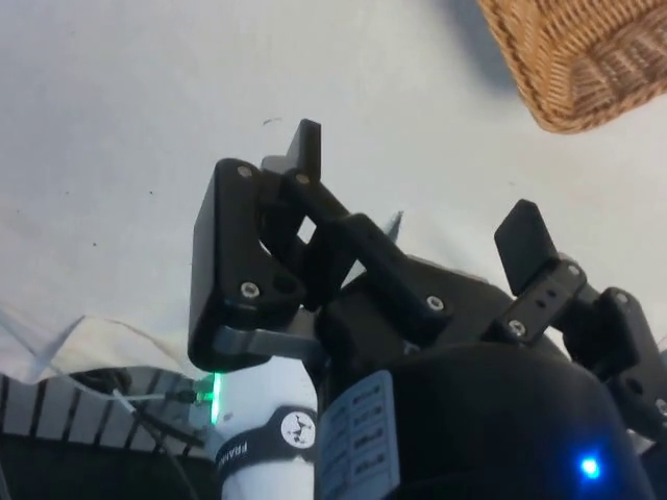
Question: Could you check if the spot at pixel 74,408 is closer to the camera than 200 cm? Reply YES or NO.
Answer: YES.

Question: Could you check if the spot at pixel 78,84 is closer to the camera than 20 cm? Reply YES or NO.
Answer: NO.

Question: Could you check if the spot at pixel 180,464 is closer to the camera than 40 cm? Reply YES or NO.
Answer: NO.

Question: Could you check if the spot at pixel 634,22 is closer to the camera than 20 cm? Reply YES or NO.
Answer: NO.

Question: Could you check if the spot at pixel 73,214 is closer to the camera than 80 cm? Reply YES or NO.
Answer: YES.

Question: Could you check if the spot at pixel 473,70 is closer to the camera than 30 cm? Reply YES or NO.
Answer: NO.

